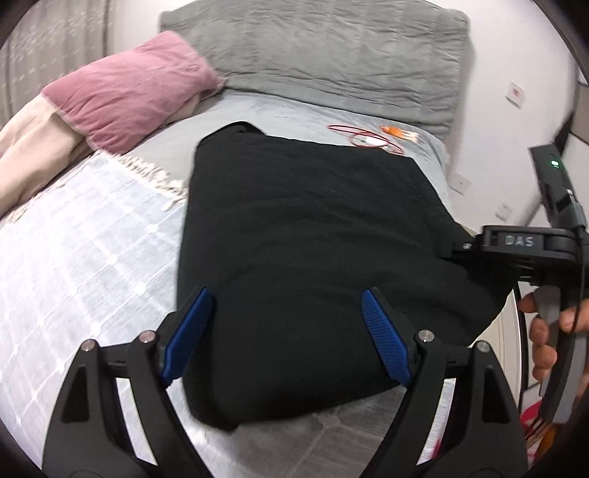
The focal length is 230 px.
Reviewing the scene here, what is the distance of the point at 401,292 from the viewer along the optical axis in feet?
0.356

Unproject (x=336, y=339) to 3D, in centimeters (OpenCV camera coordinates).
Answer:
(2.1, 4.6, 9.1)

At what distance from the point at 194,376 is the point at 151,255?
15.0cm

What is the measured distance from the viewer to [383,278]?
111 mm

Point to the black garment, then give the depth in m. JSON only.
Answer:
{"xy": [306, 257], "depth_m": 0.116}

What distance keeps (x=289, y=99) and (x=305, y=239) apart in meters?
0.899

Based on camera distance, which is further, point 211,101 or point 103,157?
point 211,101

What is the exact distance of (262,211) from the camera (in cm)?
13.5

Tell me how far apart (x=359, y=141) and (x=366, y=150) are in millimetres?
393

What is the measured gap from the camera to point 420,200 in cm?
17.2

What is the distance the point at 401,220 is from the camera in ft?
0.490

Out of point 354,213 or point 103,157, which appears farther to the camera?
point 103,157

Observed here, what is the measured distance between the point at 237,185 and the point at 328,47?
0.862 m

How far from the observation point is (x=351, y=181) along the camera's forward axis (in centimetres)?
16.9

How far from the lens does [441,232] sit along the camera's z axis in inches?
5.74

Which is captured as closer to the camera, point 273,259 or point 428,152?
point 273,259

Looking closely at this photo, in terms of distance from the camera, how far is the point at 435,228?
0.491 ft

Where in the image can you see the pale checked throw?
[74, 257]

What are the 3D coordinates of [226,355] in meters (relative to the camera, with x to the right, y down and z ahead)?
(-0.028, 0.054, 0.090)
